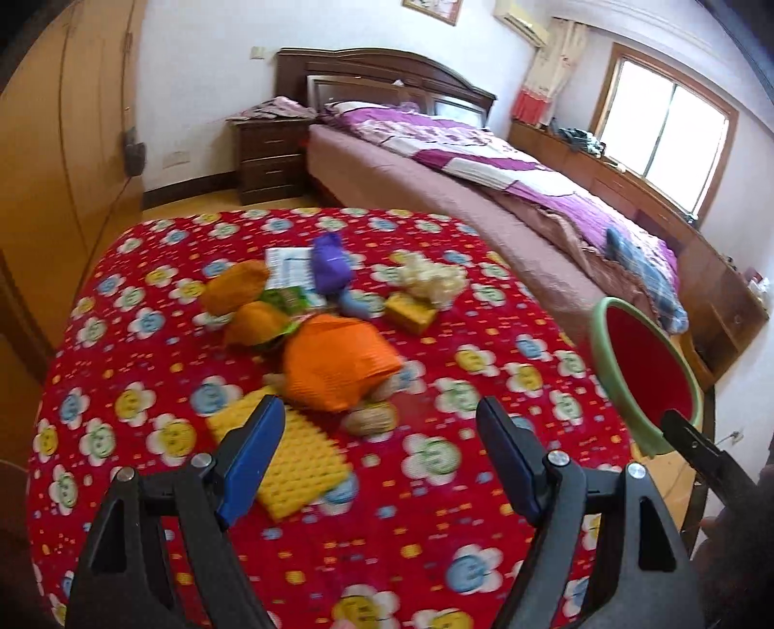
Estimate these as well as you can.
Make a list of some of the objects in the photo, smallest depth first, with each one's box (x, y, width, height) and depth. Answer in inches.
yellow sponge: [207, 387, 143, 134]; 6.2 in
orange cloth: [283, 314, 119, 98]; 7.6 in
orange plush toy: [199, 260, 92, 86]; 7.9 in
orange cloth: [199, 260, 71, 56]; 7.9 in
orange cloth: [224, 301, 66, 45]; 8.0 in
purple object: [310, 233, 43, 63]; 10.2 in
bed: [276, 49, 375, 293]; 46.7 in
purple white blanket: [327, 102, 352, 191]; 54.4 in
dark wooden nightstand: [234, 119, 79, 86]; 56.2 in

